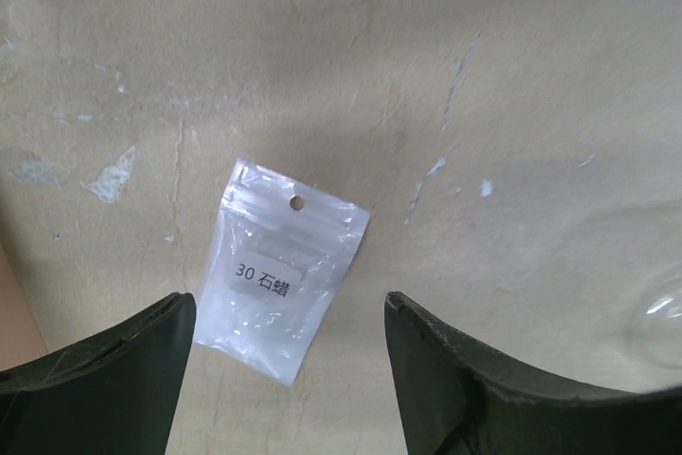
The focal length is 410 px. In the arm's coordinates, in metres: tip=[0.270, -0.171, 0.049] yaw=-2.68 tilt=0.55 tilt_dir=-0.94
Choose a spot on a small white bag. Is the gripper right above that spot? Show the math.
Small white bag: at (287, 235)
Spot straight below the gripper: (299, 267)
Offset right in the picture ≈ -0.005 m
Offset up in the picture ≈ 0.015 m
Picture right, in the arm's axes = (cos(yaw), sin(yaw)) = (cos(-2.68), sin(-2.68)) = (-0.895, -0.445)
Picture up, in the arm's axes = (-sin(yaw), cos(yaw)) = (0.445, -0.895)
Move = offset right · picture right + offset up · picture up = -0.005 · (-0.895, -0.445) + 0.015 · (0.445, -0.895) = (0.011, -0.011) m
New position = tip + move = (0.270, -0.171) + (0.011, -0.011) = (0.281, -0.182) m
Length of the move = √(0.011² + (-0.011)²) = 0.016 m
Lined up (within 0.02 m)? 0.016 < 0.02, so yes
